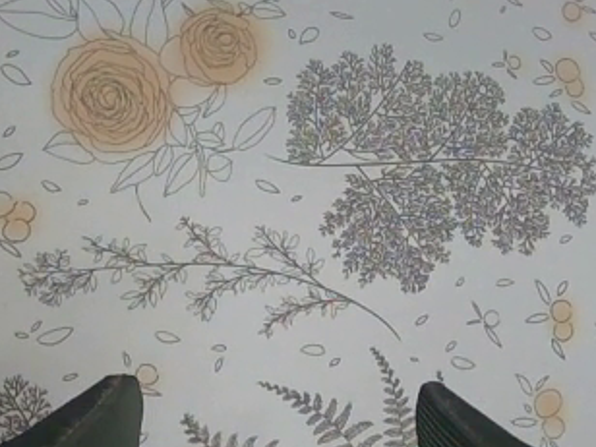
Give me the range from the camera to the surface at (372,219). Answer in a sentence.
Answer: The surface at (372,219) appears at a camera distance of 277mm.
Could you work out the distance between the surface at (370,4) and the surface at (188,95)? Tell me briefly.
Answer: Straight-line distance, the surface at (370,4) to the surface at (188,95): 77mm.
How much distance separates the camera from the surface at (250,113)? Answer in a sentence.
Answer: The surface at (250,113) is at a depth of 268mm.
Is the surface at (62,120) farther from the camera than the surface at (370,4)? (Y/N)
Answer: N
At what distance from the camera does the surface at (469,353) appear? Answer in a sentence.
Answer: The z-distance from the camera to the surface at (469,353) is 284mm.
